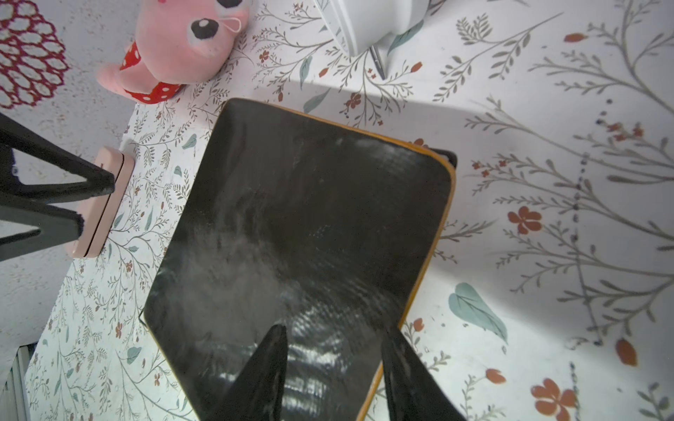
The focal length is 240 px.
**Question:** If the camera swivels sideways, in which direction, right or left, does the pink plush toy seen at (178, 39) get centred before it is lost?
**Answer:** left

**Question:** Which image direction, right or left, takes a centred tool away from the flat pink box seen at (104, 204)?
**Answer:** right

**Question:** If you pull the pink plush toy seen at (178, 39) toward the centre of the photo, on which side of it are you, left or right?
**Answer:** right

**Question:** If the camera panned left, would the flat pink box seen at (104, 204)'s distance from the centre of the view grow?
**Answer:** no

